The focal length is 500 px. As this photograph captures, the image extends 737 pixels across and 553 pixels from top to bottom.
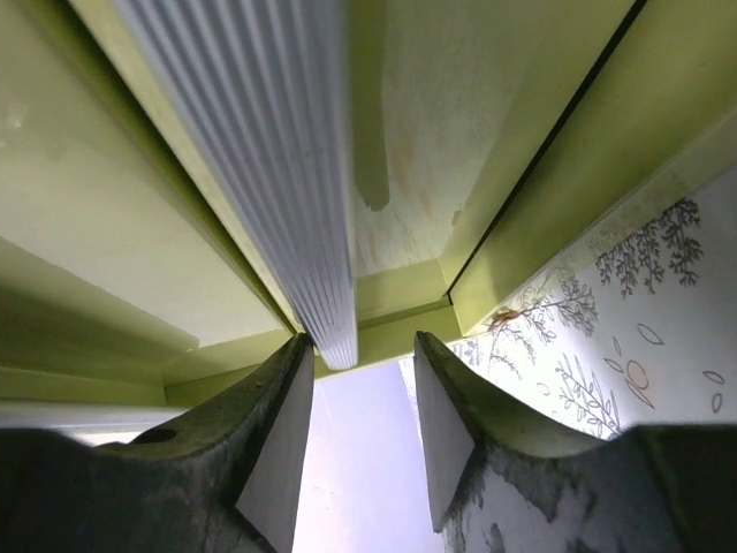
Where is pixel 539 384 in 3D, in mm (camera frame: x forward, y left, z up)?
(185, -64, -40)

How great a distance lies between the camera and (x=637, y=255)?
4.30 inches

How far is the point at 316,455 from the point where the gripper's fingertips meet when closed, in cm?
62.7

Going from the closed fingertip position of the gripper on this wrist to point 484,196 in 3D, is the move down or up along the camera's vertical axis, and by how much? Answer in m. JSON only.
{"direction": "up", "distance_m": 0.039}

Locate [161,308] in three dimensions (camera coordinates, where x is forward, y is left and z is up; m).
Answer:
(0.119, 0.050, -0.008)

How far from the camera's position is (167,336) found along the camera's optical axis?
13.9cm

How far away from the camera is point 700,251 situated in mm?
91

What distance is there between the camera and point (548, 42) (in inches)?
2.86

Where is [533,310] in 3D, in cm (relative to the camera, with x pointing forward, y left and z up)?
(17.3, -5.7, -1.2)

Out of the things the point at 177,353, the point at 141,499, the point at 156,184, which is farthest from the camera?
the point at 177,353

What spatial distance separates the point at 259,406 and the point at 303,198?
0.126 ft

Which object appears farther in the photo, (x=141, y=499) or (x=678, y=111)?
(x=678, y=111)

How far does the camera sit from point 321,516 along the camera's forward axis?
721 millimetres

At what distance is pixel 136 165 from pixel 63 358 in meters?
0.086

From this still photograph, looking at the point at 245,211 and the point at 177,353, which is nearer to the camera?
the point at 245,211

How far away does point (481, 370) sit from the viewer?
25.7cm

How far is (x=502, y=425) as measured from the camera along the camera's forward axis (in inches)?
3.07

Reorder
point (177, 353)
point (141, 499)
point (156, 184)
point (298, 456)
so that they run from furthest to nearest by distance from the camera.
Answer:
1. point (177, 353)
2. point (298, 456)
3. point (156, 184)
4. point (141, 499)

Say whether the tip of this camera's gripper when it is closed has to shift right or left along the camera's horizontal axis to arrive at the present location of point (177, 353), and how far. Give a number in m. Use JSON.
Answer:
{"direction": "left", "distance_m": 0.059}

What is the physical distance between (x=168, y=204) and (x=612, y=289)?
0.103 m

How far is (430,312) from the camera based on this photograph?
0.218 meters

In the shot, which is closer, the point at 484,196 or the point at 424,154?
the point at 424,154

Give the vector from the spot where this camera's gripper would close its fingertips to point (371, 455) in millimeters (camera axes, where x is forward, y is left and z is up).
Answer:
(575, -5, -242)

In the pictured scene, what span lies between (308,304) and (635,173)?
73mm

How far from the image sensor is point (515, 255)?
142 millimetres

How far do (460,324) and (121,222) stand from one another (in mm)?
159

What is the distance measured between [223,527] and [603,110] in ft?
0.302
